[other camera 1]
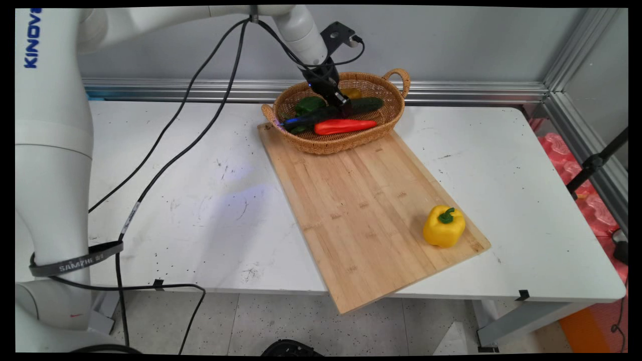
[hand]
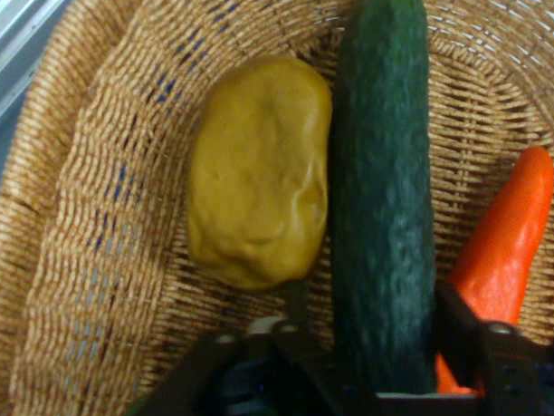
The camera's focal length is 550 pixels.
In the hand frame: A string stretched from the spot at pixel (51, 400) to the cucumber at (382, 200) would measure 0.14 m.
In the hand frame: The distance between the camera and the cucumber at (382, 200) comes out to 0.19 m.
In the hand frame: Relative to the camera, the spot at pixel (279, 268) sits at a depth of 0.20 m.
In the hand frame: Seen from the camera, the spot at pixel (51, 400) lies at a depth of 0.20 m.
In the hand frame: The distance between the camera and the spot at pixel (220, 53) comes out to 0.25 m.
